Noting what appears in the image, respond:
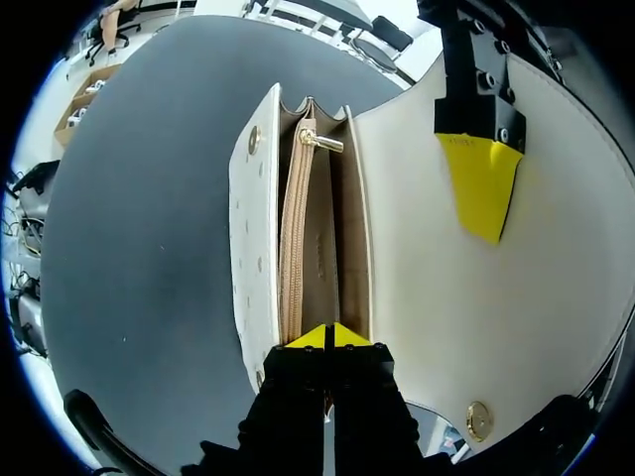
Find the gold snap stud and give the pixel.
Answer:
[479, 422]

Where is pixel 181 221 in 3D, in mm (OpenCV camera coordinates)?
(-142, -24, 164)

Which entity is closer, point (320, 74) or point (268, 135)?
point (268, 135)

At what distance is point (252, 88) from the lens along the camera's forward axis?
223 millimetres

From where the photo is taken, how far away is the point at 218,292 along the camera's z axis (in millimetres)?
174

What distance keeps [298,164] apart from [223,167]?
5.58 inches

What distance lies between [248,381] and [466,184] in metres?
0.233

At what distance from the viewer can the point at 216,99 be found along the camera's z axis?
0.193 metres

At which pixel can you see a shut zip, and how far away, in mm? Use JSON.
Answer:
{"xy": [293, 248], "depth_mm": 97}

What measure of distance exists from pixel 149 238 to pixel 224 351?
130 millimetres

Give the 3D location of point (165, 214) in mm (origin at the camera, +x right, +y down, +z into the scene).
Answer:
(-158, -31, 155)

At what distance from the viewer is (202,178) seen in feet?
0.591

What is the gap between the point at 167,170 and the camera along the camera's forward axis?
0.519ft

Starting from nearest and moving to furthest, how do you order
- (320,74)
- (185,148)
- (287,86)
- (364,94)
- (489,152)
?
(489,152) → (185,148) → (287,86) → (320,74) → (364,94)

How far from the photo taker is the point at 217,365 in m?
0.158

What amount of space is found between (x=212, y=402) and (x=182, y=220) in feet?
0.605

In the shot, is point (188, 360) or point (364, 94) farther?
point (364, 94)

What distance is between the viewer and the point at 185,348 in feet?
0.475

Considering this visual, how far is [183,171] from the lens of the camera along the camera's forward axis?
168 mm
